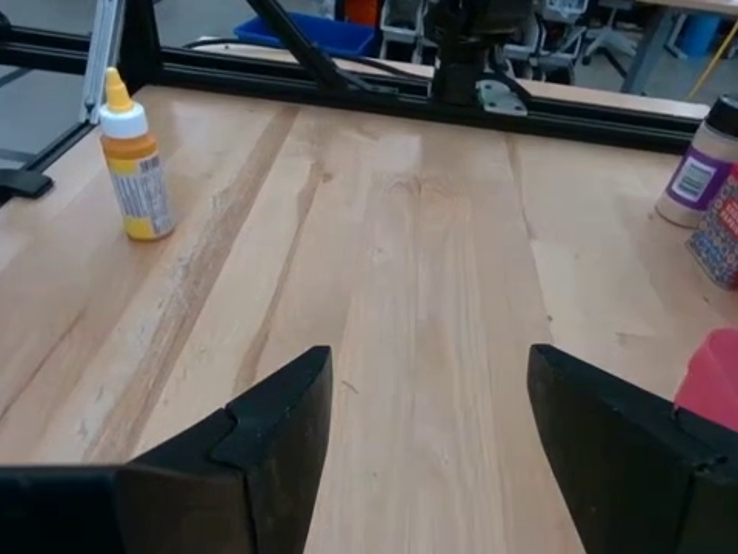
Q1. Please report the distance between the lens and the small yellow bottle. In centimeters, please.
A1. 32.6 centimeters

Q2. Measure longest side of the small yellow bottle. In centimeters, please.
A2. 11.8 centimeters

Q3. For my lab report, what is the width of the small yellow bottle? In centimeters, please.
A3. 3.3 centimeters

